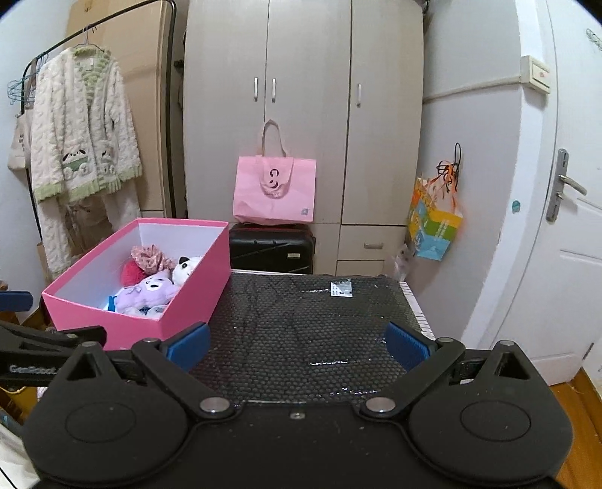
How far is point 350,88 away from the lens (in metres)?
1.007

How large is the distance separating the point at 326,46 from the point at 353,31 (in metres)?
0.151

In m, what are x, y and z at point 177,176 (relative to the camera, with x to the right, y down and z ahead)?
(-0.617, -0.443, 1.313)

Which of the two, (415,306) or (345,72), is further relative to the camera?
(345,72)

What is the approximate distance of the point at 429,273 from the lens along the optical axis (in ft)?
3.598

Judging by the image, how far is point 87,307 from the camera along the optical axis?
0.256 metres

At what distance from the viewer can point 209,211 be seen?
1218 mm

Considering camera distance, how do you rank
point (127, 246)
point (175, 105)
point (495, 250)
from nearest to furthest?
point (127, 246) → point (495, 250) → point (175, 105)

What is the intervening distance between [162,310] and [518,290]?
0.965m

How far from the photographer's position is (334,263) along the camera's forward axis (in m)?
1.388

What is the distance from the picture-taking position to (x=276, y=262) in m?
1.089

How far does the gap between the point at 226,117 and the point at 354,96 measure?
55.0 cm

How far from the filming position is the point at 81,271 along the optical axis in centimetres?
34.3

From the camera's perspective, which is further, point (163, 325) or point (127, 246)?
point (127, 246)

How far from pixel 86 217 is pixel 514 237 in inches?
74.82

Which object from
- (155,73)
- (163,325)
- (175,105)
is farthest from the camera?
(175,105)

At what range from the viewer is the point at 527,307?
0.711 m

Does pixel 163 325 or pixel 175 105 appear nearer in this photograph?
pixel 163 325

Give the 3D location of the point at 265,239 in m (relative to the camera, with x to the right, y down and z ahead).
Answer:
(-0.121, -0.086, 1.070)

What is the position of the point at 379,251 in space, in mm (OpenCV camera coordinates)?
(418, -52, 1380)

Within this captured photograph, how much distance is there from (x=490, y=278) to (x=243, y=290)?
0.698m

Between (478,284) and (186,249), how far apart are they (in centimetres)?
81.5

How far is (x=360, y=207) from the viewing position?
4.136 feet
